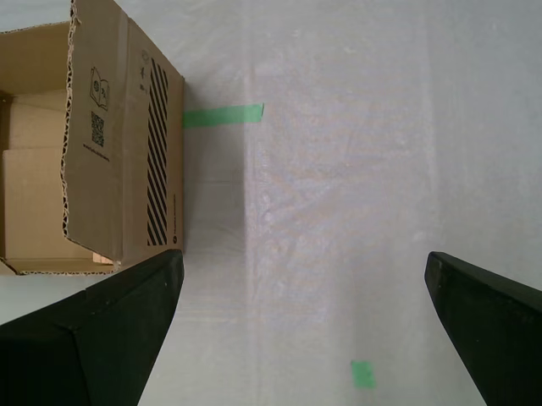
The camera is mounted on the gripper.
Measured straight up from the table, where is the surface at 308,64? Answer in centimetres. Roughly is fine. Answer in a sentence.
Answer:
Relative to the table, the height of the surface at 308,64 is 0 cm.
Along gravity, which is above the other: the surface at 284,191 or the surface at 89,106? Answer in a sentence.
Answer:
The one that's higher is the surface at 89,106.
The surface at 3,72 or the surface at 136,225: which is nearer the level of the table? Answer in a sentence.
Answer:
Of the surface at 3,72 and the surface at 136,225, the surface at 3,72 is lower.
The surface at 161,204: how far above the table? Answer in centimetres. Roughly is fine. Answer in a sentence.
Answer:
Measured up from the table, the surface at 161,204 is at 5 cm.
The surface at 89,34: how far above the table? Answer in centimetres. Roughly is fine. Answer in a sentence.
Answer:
Measured up from the table, the surface at 89,34 is at 16 cm.
